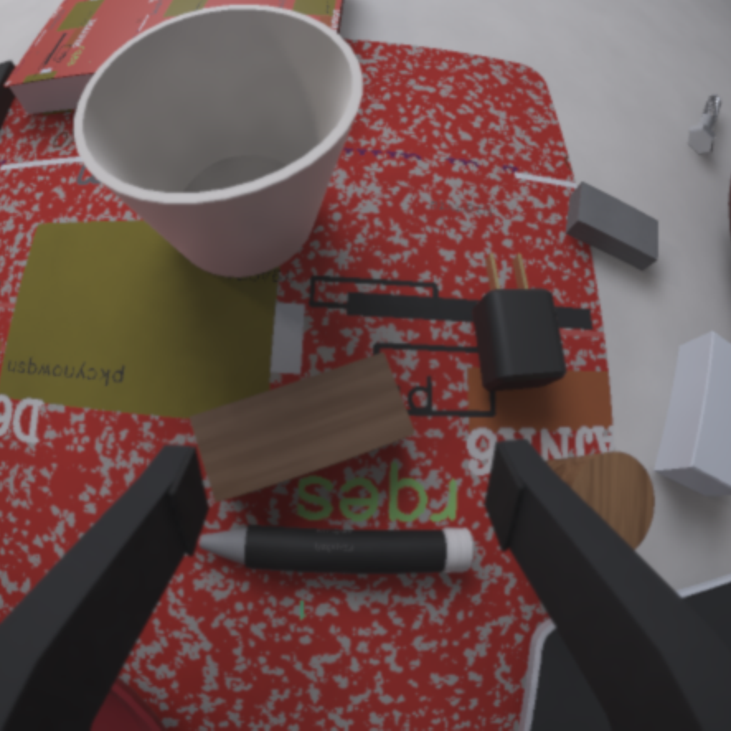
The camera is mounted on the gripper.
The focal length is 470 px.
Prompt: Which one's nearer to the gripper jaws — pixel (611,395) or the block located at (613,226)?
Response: Pixel (611,395).

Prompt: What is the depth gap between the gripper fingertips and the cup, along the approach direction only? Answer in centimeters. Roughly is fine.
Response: Approximately 11 cm.

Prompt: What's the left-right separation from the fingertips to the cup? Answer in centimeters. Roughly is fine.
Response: Left 5 cm.

